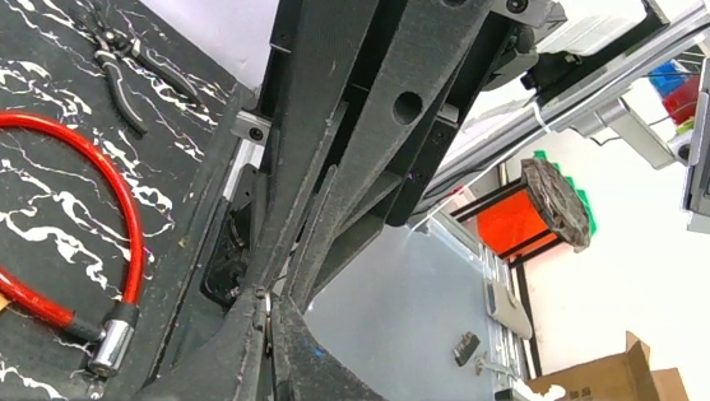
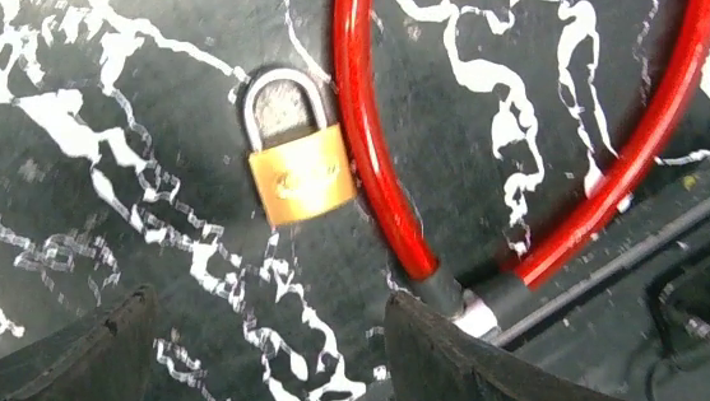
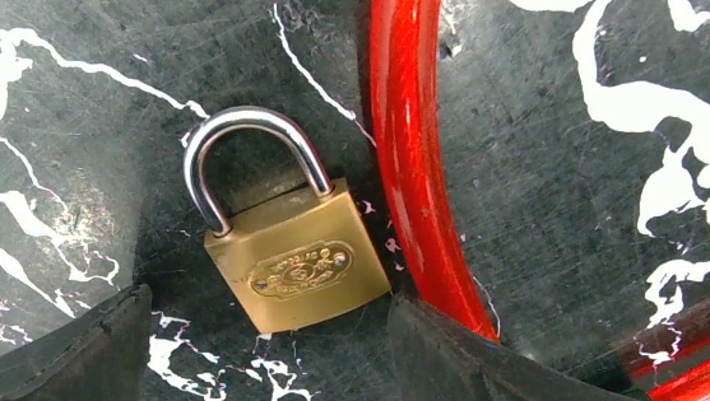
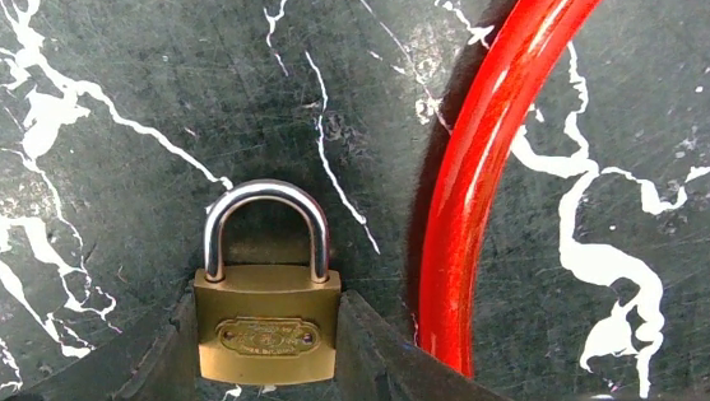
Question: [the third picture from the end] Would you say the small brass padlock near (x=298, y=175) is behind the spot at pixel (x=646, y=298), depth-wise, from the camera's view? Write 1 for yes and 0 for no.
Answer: 0

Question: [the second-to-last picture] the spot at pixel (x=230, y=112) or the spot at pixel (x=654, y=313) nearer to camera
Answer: the spot at pixel (x=230, y=112)

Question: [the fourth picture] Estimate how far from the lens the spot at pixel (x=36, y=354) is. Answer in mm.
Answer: 146 mm

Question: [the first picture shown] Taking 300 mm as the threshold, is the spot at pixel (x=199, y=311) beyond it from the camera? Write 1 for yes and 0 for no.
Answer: 1

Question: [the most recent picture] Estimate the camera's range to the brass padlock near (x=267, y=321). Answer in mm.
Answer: 138 mm

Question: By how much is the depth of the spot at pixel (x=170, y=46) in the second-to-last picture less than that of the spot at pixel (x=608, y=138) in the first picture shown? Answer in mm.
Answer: 750 mm

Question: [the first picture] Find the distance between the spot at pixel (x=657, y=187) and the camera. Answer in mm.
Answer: 2652 mm

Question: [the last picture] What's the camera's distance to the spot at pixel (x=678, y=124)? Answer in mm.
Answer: 140 mm

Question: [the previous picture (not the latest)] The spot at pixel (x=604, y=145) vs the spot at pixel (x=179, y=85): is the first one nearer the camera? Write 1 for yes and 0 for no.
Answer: 0

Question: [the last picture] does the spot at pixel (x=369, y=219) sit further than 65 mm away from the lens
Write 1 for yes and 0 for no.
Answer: 1

